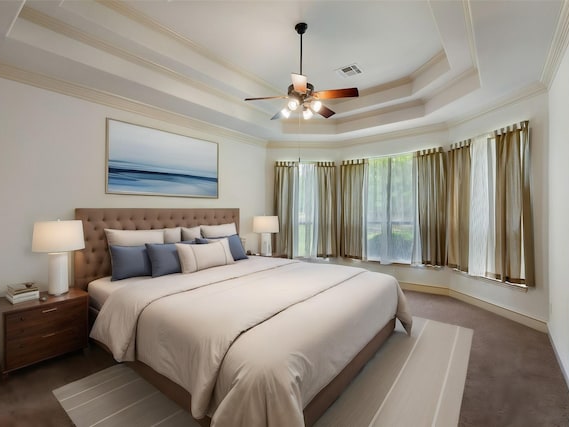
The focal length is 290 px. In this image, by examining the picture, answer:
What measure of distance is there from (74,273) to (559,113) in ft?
15.9

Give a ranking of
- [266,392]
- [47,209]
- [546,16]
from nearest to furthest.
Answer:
[266,392] → [546,16] → [47,209]

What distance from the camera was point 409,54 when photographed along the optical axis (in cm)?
334

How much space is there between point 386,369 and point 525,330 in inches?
77.3

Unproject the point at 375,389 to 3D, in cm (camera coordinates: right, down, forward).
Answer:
(68, 132, 220)

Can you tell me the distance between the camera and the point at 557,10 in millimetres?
2088

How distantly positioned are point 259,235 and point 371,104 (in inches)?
111

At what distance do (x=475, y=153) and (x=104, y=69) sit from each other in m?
4.59

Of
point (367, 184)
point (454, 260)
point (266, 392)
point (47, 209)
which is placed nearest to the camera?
point (266, 392)

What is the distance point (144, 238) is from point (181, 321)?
176 centimetres

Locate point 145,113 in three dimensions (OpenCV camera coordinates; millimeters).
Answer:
(-1745, -1250, 3524)

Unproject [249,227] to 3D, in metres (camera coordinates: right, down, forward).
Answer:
(-0.64, 0.25, 5.13)

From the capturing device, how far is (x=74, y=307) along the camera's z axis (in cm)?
249

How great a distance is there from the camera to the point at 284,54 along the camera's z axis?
3259 mm

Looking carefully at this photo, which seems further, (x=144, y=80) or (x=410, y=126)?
(x=410, y=126)

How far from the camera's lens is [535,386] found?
89.9 inches

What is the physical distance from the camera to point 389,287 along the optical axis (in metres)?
2.88

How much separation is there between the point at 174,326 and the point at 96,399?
2.99ft

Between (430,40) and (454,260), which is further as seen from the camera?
(454,260)

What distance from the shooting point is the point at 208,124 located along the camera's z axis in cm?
427

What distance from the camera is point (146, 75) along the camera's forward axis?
302cm

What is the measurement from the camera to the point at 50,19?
230 centimetres

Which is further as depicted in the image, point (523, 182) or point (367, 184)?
point (367, 184)
